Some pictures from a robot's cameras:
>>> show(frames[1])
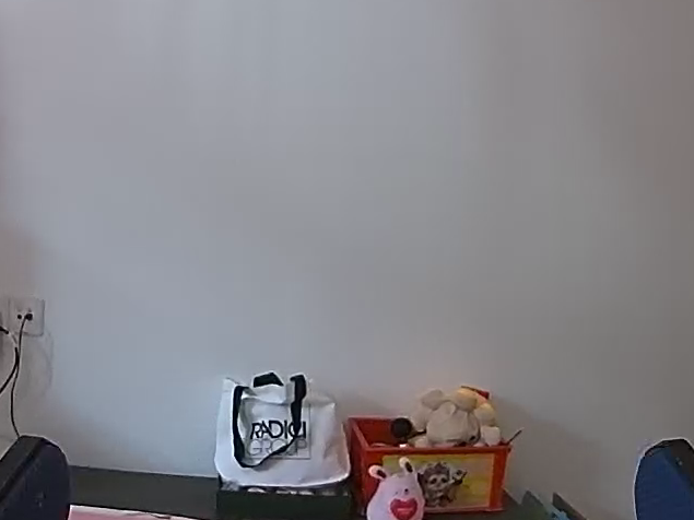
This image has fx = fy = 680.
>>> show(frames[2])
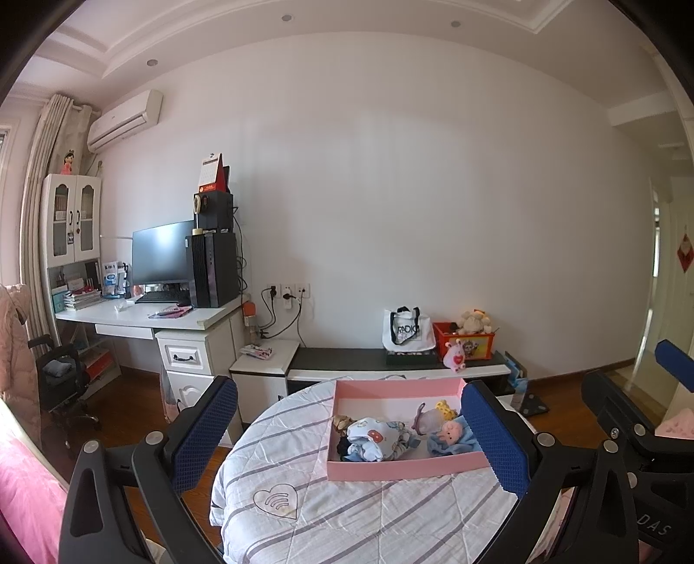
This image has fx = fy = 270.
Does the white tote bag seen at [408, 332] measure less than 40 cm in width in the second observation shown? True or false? True.
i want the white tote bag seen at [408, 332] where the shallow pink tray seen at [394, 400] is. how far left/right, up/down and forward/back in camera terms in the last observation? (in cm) left: 21.0; down: 8.8; back: 81.6
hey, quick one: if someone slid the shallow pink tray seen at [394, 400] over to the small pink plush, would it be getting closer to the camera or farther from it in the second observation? farther
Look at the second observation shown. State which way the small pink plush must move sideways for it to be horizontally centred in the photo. left
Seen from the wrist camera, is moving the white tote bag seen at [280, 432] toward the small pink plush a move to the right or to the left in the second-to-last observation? right
